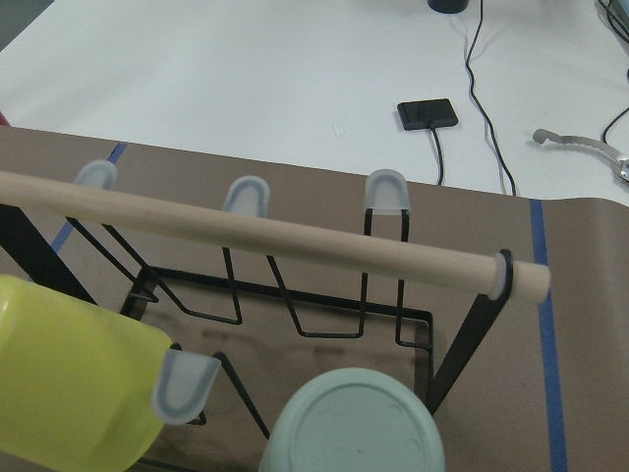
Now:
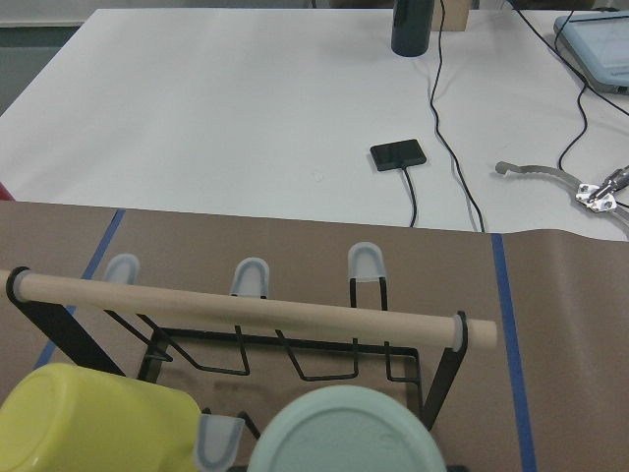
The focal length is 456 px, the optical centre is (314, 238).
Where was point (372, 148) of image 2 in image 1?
[400, 105]
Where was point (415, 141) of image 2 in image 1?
[447, 100]
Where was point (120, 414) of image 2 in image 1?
[73, 341]
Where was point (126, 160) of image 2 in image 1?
[135, 99]
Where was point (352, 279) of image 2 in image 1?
[368, 210]
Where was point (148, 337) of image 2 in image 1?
[134, 274]
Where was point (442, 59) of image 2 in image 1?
[483, 18]
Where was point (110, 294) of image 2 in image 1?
[72, 196]
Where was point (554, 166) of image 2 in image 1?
[598, 139]
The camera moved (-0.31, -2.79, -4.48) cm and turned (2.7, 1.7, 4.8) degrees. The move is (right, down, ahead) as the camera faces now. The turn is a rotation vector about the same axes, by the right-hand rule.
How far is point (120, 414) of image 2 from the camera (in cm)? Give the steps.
Match in image 1: (73, 341)
Lens distortion: small
With the camera's turn undone = (73, 341) rotated by (-2.7, -1.7, -4.8) degrees = (63, 387)
Parallax in x = 63 - 120 = -57 px
Pixels from centre = 63 - 314 = -251 px
Depth = (focal length * move right - pixels from centre * move ahead) / parallax = (456 * (-0.31) - (-251) * (-4.48)) / (-57) = (-141.36 - 1124.48) / (-57) = -1265.84 / (-57) = 22.2 cm
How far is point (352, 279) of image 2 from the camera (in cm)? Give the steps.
Match in image 1: (368, 210)
Lens distortion: small
With the camera's turn undone = (368, 210) rotated by (-2.7, -1.7, -4.8) degrees = (353, 228)
Parallax in y = 228 - 279 = -51 px
Pixels from centre = 228 - 238 = -10 px
Depth = (focal length * move down - pixels from centre * move ahead) / parallax = (456 * (-2.79) - (-10) * (-4.48)) / (-51) = (-1272.24 - 44.8) / (-51) = -1317.04 / (-51) = 25.8 cm
